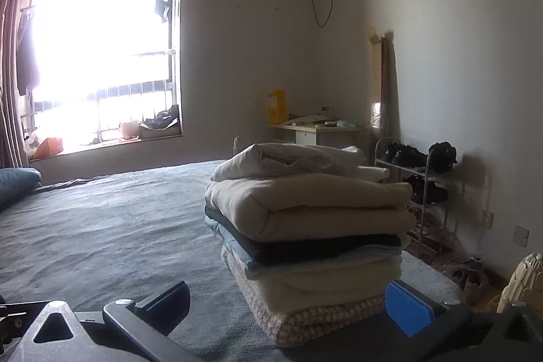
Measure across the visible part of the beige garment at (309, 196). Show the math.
True size ≈ 7.4 cm
Opposite edges: (308, 173), (311, 238)
Size in pixels = √((311 − 308)² + (238 − 173)²) = 65 px
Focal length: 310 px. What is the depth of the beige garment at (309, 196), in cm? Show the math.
Depth = focal length × true size ÷ size in pixels = 310 × 7.4 ÷ 65 = 35.3 cm
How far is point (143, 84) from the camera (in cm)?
260.5
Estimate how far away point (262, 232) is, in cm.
32.5
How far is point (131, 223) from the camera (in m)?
0.844
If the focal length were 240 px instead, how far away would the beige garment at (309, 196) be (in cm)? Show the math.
Depth = focal length × true size ÷ size in pixels = 240 × 7.4 ÷ 65 = 27.3 cm
